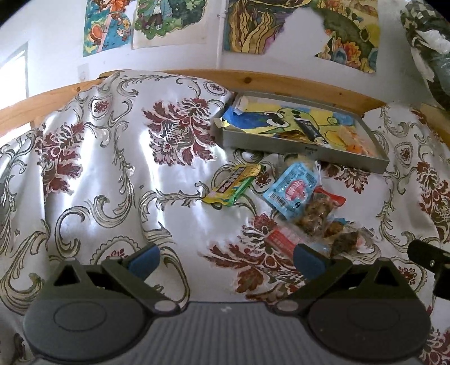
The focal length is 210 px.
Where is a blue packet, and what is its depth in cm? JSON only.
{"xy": [289, 193], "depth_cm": 30.8}
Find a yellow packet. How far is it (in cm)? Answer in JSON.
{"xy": [232, 188], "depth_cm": 32.1}
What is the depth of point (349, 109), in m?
0.523
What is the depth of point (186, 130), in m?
0.377
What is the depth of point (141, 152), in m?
0.295
